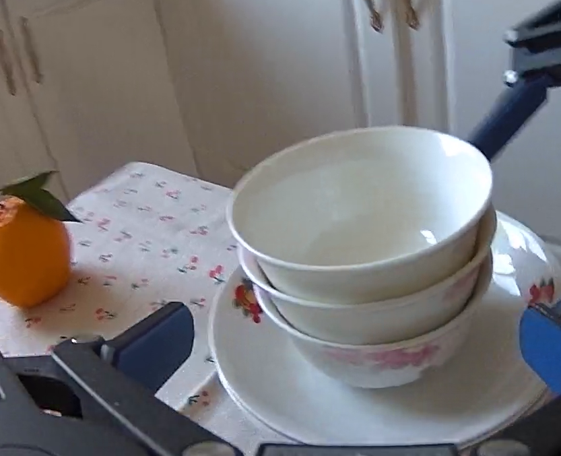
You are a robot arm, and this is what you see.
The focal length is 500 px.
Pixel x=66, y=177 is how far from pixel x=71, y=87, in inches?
7.8 in

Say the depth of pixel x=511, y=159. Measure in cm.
76.2 cm

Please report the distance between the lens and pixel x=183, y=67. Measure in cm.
116.6 cm

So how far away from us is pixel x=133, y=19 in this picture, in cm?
106.4 cm

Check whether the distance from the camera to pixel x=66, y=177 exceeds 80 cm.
Yes

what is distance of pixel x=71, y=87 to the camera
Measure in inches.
39.5 in

